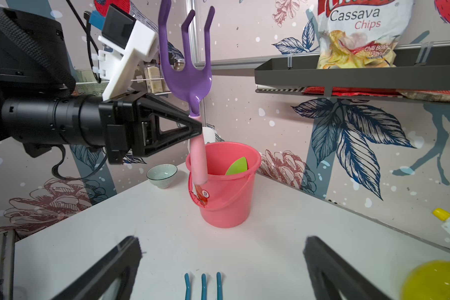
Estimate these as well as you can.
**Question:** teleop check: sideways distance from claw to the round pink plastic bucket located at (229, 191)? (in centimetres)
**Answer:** 1.4 cm right

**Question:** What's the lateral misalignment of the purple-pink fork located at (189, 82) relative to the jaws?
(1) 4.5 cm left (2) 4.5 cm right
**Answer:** (1) 4.5 cm left

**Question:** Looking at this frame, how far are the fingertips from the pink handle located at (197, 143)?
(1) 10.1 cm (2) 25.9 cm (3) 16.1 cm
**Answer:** (3) 16.1 cm

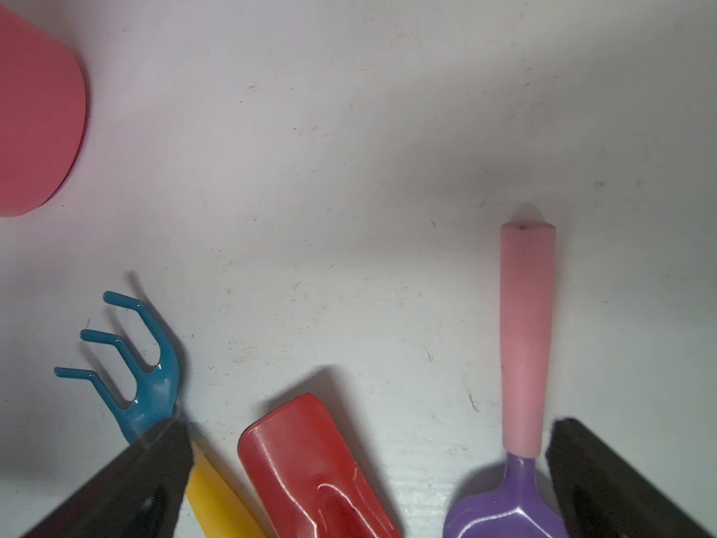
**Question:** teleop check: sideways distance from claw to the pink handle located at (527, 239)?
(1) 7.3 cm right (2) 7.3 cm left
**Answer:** (1) 7.3 cm right

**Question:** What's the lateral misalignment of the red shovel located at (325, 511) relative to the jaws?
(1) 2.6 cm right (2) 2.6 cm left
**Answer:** (2) 2.6 cm left

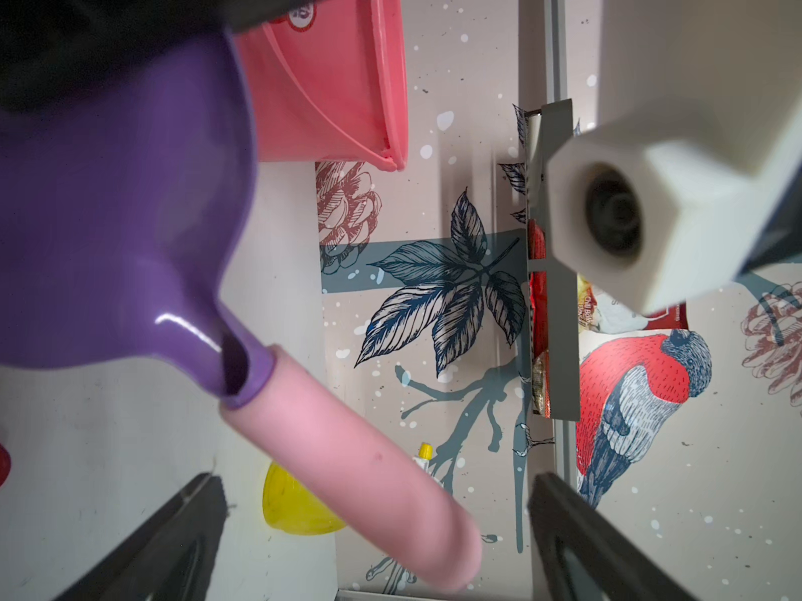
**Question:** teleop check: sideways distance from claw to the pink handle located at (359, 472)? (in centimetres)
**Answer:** 0.5 cm left

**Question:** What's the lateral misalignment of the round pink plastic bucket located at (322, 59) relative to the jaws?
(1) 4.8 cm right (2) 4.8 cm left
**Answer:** (2) 4.8 cm left

